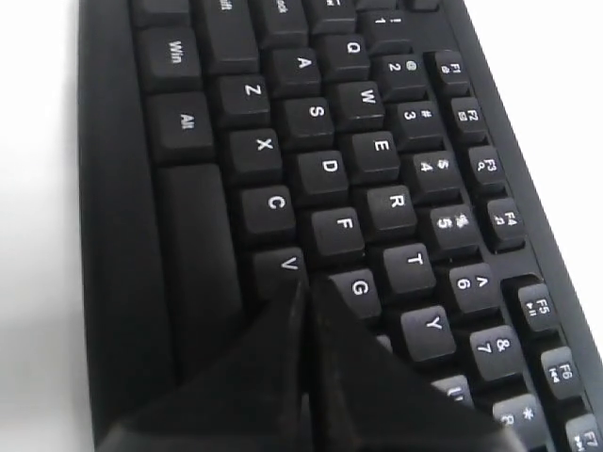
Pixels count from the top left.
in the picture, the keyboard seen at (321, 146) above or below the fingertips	above
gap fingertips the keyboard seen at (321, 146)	6.0 centimeters
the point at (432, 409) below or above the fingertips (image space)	below
